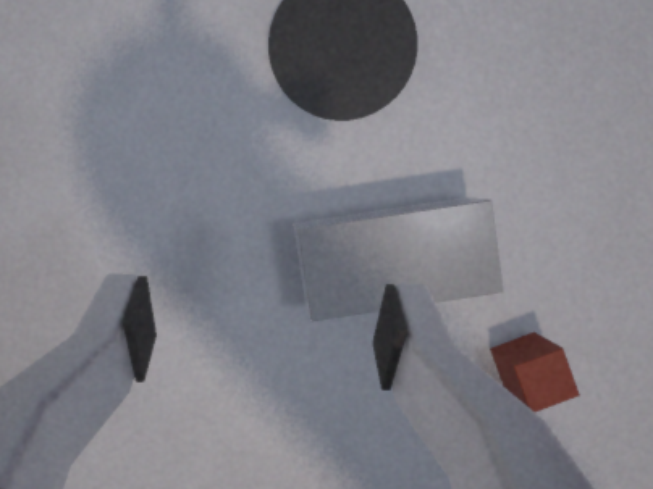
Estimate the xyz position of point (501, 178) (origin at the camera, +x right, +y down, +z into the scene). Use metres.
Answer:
(0.101, -0.040, 0.294)

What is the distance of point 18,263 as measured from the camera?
0.262 meters

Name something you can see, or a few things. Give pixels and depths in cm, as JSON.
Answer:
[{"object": "block", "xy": [398, 255], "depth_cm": 25.6}, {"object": "cube", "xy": [535, 371], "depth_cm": 28.1}, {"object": "coaster", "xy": [343, 44], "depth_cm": 26.7}]

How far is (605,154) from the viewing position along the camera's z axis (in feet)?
0.987

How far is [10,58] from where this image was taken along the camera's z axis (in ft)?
0.807

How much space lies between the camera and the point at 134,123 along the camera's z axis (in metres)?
0.261

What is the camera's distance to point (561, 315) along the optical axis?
1.019 feet

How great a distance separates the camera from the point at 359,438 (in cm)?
30.4

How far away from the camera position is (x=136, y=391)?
282mm

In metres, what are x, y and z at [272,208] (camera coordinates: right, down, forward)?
(-0.034, -0.021, 0.278)

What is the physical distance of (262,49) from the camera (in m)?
0.265
